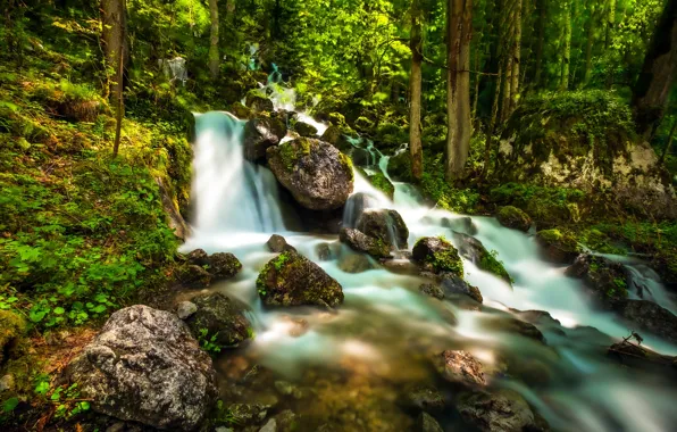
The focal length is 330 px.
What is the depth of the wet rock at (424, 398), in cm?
341.0
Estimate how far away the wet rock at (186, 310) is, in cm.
383.8
